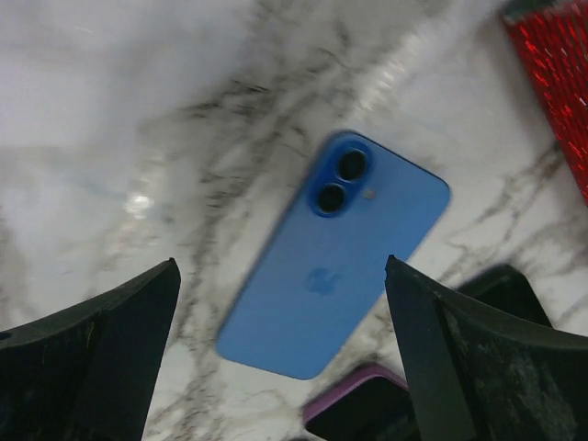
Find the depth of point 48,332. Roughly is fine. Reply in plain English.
It's 8 cm away.
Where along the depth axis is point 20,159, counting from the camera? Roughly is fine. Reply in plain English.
Its depth is about 15 cm.
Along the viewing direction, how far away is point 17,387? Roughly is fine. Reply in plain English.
Looks like 6 cm.
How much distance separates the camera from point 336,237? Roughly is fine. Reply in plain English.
18 cm.
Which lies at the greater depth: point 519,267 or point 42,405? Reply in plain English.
Point 519,267 is deeper.
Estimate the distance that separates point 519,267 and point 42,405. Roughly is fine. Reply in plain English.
They're about 23 cm apart.
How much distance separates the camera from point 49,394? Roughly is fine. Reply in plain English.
Approximately 7 cm.
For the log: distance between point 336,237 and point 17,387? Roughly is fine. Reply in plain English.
14 cm
